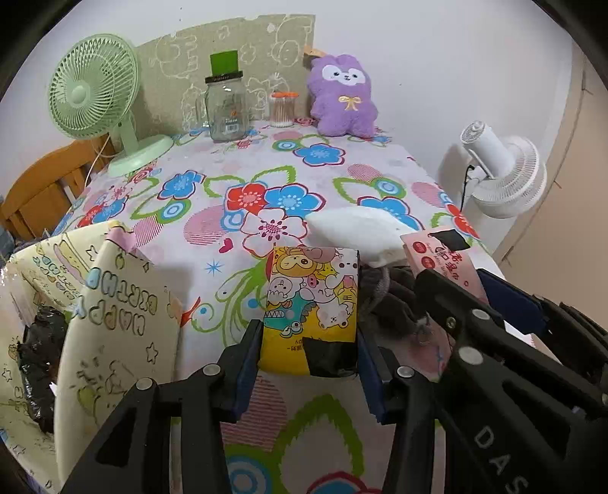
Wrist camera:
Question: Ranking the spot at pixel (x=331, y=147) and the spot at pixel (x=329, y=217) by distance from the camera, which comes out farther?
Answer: The spot at pixel (x=331, y=147)

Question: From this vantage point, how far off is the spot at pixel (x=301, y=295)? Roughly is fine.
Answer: 12 centimetres

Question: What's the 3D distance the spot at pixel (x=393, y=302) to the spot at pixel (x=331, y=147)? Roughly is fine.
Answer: 32 centimetres

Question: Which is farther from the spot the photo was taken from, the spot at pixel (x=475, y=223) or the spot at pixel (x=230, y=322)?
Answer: The spot at pixel (x=475, y=223)

